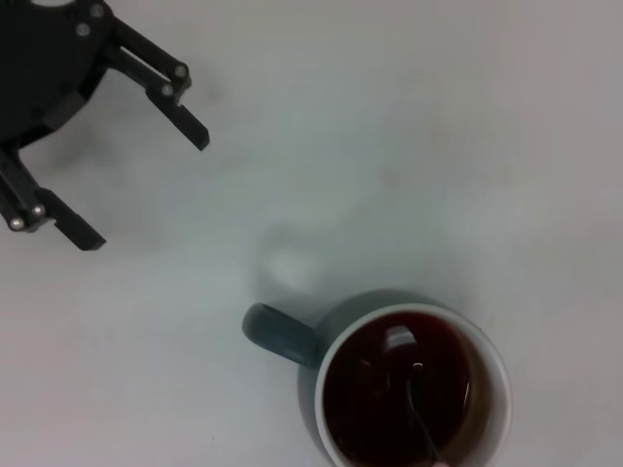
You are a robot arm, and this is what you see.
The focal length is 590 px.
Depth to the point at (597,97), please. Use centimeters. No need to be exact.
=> around 34 centimetres
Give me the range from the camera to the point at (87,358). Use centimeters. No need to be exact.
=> around 32 centimetres
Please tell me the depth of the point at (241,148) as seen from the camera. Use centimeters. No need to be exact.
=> around 33 centimetres
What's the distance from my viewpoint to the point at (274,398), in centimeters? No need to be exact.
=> around 32 centimetres
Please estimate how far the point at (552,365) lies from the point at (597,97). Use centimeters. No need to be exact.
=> around 16 centimetres
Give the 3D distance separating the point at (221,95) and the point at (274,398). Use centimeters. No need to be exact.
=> around 17 centimetres
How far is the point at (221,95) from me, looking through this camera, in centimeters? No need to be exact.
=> around 34 centimetres
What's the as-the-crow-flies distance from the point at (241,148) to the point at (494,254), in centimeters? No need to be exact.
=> around 15 centimetres
